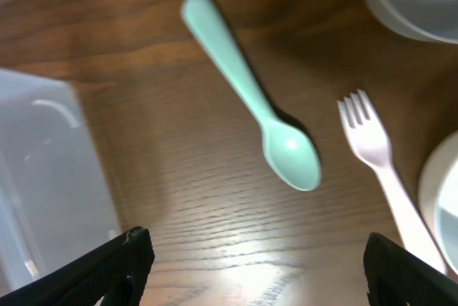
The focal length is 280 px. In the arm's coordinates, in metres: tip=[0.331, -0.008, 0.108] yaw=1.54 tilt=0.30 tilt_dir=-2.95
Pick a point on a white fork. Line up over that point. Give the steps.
White fork: pixel (367, 136)
Going straight down, the gripper lands at: (265, 175)
Error right in the image: about 0.074 m
Error up in the image: about 0.031 m
Image right, in the arm's axes = (cos(yaw), sin(yaw)) = (cos(1.54), sin(1.54)) = (0.031, 1.000)
Image up, in the arm's axes = (-sin(yaw), cos(yaw)) = (-1.000, 0.031)
Move = error right * image right + error up * image up = 0.074 * (0.031, 1.000) + 0.031 * (-1.000, 0.031) = (-0.029, 0.075) m
New position = tip + move = (0.331, -0.008) + (-0.029, 0.075) = (0.302, 0.067) m
Length of the move = sqrt((-0.029)^2 + 0.075^2) = 0.080 m
Lined up already (within 0.02 m)? 0.080 >= 0.02, so no
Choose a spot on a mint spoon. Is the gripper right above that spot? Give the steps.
Mint spoon: pixel (289, 152)
Going straight down, the gripper lands at: (265, 175)
Error right in the image: about 0.017 m
Error up in the image: about 0.020 m
Image right, in the arm's axes = (cos(yaw), sin(yaw)) = (cos(1.54), sin(1.54)) = (0.031, 1.000)
Image up, in the arm's axes = (-sin(yaw), cos(yaw)) = (-1.000, 0.031)
Move = error right * image right + error up * image up = 0.017 * (0.031, 1.000) + 0.020 * (-1.000, 0.031) = (-0.019, 0.018) m
New position = tip + move = (0.331, -0.008) + (-0.019, 0.018) = (0.312, 0.010) m
Length of the move = sqrt((-0.019)^2 + 0.018^2) = 0.026 m
Lined up (within 0.02 m)? 0.026 >= 0.02, so no
